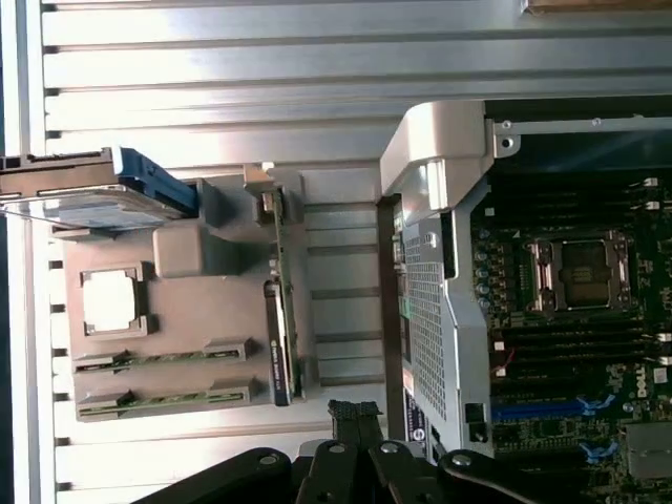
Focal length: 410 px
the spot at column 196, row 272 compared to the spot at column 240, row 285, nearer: the spot at column 196, row 272
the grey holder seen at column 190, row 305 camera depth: 0.367 meters
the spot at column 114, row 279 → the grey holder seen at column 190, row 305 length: 0.066 meters
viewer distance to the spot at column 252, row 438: 0.372 meters
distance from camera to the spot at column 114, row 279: 0.353 meters
